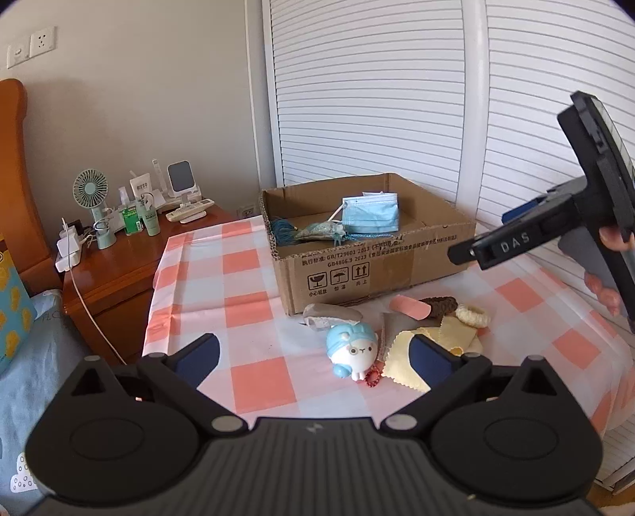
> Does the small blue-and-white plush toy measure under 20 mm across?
no
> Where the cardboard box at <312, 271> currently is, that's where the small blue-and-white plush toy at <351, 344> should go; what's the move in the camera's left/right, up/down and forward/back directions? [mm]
left 34 mm, up 61 mm, forward 59 mm
